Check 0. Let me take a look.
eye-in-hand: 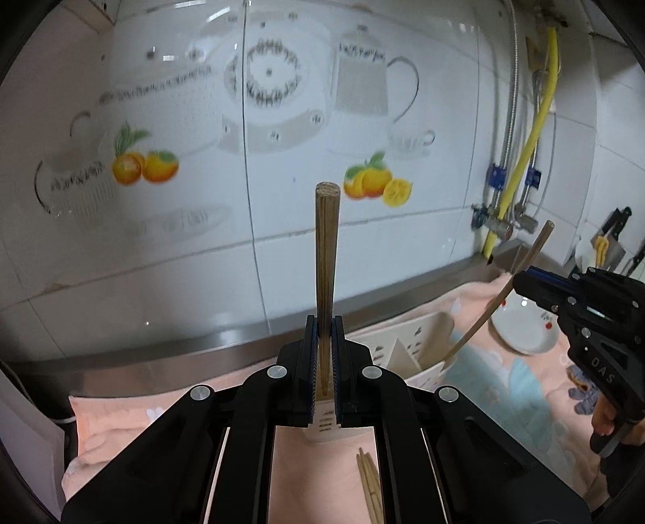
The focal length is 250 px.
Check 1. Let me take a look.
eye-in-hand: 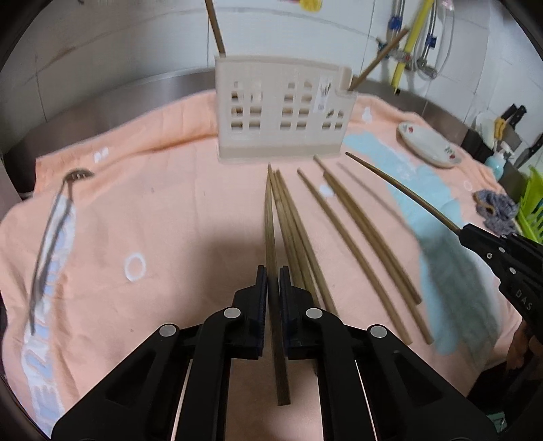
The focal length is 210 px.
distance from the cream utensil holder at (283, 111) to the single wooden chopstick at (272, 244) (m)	0.16
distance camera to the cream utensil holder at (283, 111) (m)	0.23
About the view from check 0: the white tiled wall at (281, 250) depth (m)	0.26
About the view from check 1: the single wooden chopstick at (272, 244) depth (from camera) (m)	0.19
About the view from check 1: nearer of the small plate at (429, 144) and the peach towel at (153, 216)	peach towel
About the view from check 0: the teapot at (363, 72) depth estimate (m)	0.19
